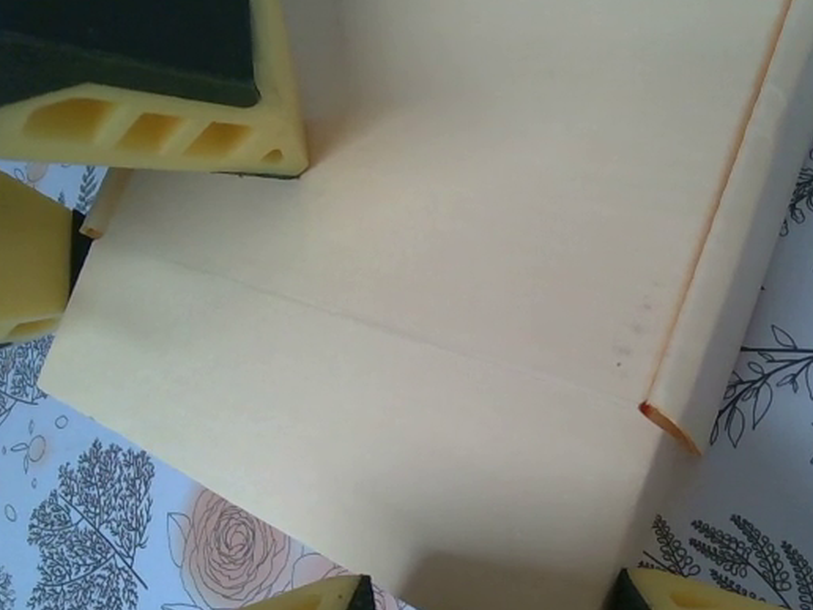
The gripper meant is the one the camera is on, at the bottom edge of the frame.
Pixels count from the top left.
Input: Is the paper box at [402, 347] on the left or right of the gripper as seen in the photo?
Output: left
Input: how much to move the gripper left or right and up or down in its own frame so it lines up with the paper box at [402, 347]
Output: 0.6 inches left, 1.2 inches up
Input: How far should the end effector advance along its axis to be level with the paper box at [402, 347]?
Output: roughly 1.1 inches
